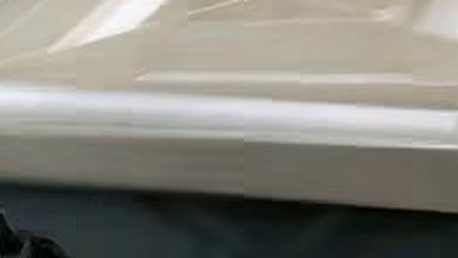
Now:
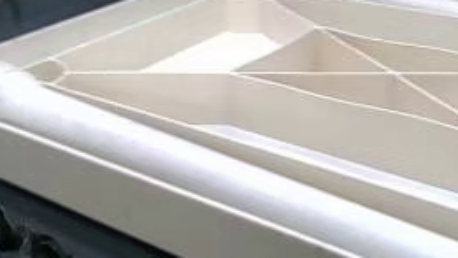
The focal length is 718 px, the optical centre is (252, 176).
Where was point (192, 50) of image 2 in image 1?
[91, 17]
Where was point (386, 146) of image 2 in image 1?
[295, 52]
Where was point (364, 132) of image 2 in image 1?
[273, 46]
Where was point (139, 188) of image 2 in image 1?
[107, 142]
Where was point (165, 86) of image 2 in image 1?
[87, 54]
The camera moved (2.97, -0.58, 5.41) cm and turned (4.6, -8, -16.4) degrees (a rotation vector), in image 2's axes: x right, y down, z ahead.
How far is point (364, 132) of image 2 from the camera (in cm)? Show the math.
Same point in image 1: (273, 46)
Lens distortion: small
With the camera's turn undone = (273, 46) rotated by (-4.6, 8, 16.4) degrees = (400, 128)
Disparity in x = 400 - 364 = 36 px
Pixels from centre = 400 - 252 = 148 px
Depth = (focal length · move right - pixels from centre · move ahead) / disparity = (718 · 2.97 - 148 · 5.41) / 36 = (2132.46 - 800.68) / 36 = 1331.78 / 36 = 37.0 cm
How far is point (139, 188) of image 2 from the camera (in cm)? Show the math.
Same point in image 1: (107, 142)
Lens distortion: small
With the camera's turn undone = (107, 142) rotated by (-4.6, 8, 16.4) degrees = (215, 174)
Disparity in x = 215 - 139 = 76 px
Pixels from centre = 215 - 252 = -37 px
Depth = (focal length · move right - pixels from centre · move ahead) / disparity = (718 · 2.97 - (-37) · 5.41) / 76 = (2132.46 - (-200.17)) / 76 = 2332.63 / 76 = 30.7 cm
